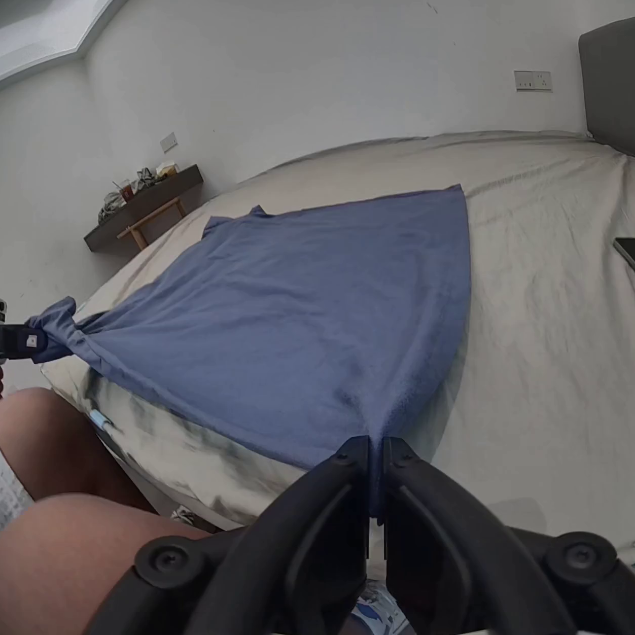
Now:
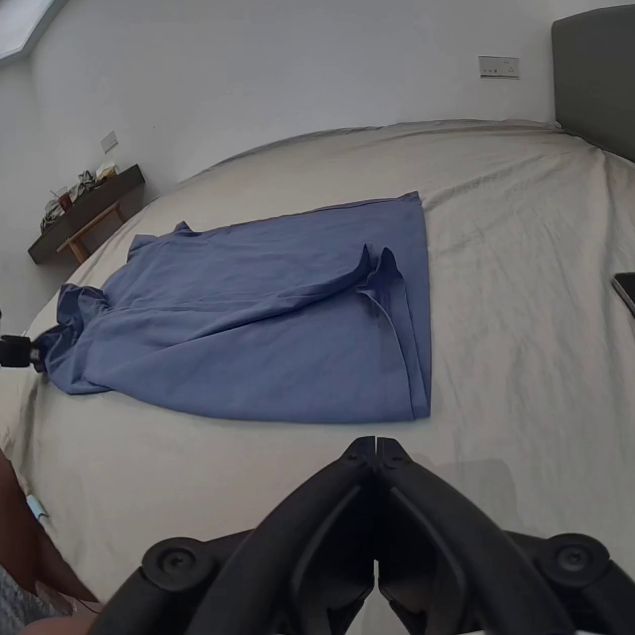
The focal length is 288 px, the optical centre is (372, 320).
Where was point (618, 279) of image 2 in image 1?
[619, 241]
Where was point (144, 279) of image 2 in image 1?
[224, 248]
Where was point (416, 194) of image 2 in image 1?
[459, 186]
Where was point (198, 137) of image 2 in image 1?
[256, 142]
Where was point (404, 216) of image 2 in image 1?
[449, 201]
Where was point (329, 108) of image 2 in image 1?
[379, 119]
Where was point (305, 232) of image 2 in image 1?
[369, 212]
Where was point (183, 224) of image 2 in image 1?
[258, 208]
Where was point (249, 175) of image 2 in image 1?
[309, 175]
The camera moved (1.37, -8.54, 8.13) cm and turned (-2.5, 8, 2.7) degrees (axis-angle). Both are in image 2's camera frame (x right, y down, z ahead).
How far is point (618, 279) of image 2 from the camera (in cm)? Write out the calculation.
In image 1: (619, 241)
Lens distortion: too large to triangulate
Estimated depth ≈ 22.6 cm
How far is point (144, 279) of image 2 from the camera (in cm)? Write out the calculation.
In image 1: (224, 248)
Lens distortion: too large to triangulate
Estimated depth ≈ 41.0 cm
